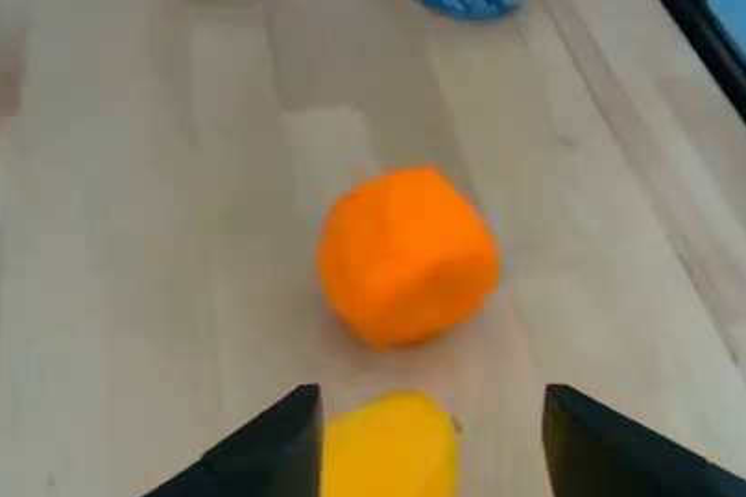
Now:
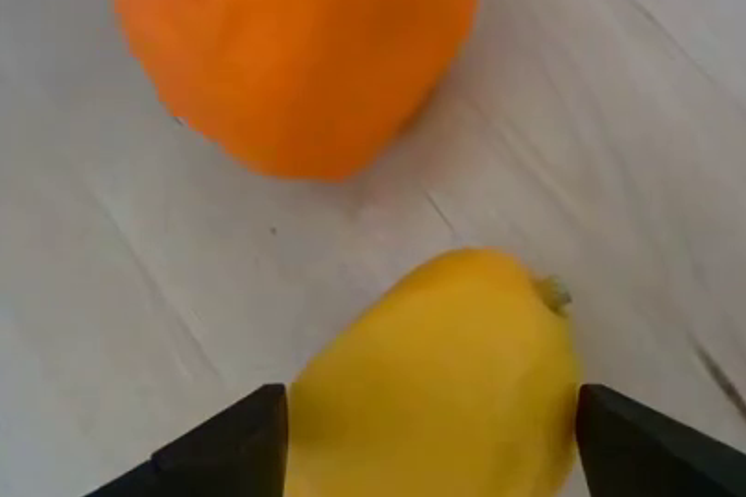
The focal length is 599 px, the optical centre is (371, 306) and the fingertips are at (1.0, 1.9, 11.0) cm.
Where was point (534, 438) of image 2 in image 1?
[446, 480]
